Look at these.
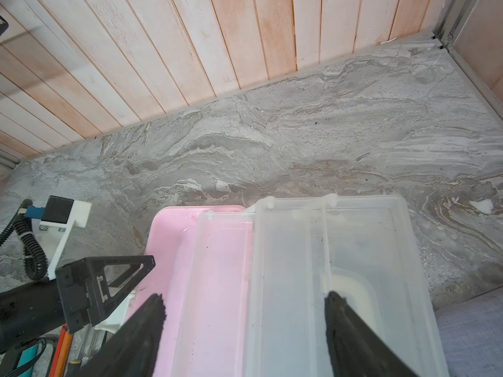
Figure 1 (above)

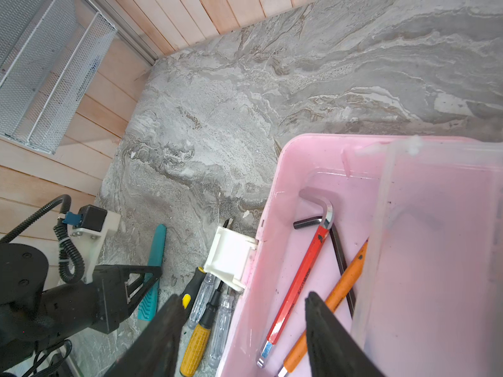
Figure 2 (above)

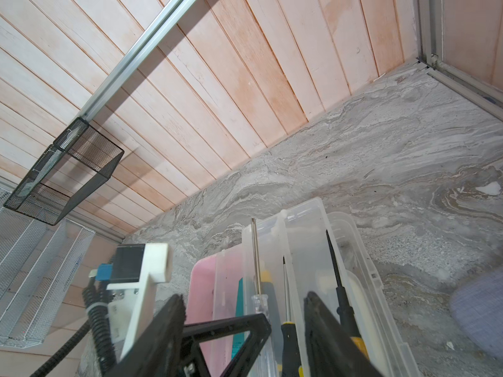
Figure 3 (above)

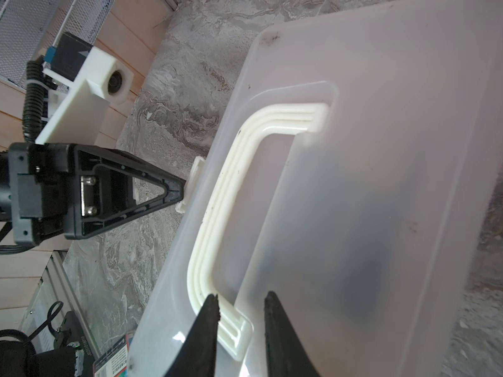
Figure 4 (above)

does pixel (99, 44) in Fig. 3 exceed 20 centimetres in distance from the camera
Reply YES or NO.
YES
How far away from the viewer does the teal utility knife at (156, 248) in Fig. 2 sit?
35.7 centimetres
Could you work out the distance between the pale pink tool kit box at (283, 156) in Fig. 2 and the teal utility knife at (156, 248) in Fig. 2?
27.0 centimetres
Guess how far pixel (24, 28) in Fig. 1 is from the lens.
37.0 centimetres
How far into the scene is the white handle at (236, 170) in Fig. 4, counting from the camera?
12.5 centimetres
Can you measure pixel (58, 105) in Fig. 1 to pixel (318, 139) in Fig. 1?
63.0 centimetres
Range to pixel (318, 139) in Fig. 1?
37.9 centimetres
